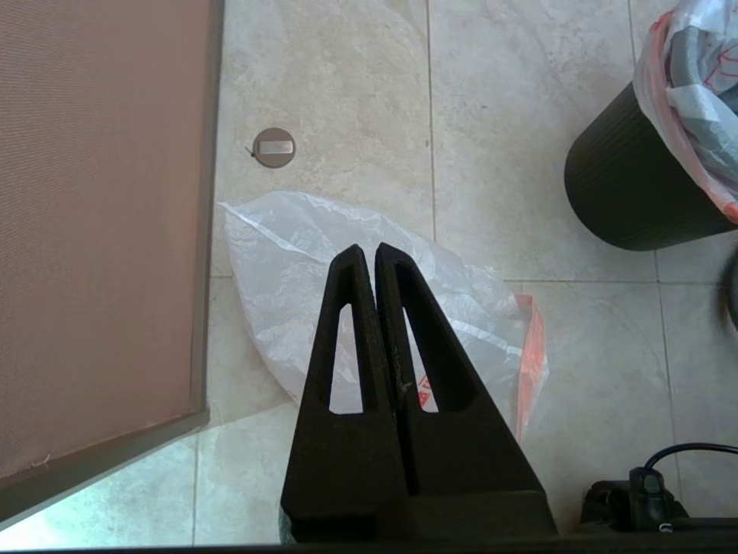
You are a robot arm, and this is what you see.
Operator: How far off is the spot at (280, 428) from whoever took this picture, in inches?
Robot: 24.2in from the camera.
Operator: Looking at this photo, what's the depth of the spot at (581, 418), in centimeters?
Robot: The depth is 67.2cm.
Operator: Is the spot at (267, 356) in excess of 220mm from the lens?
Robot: yes
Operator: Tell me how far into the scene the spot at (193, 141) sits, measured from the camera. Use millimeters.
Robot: 580mm.
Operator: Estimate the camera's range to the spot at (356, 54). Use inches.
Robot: That's 29.4in.
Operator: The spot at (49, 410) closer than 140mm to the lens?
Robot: no
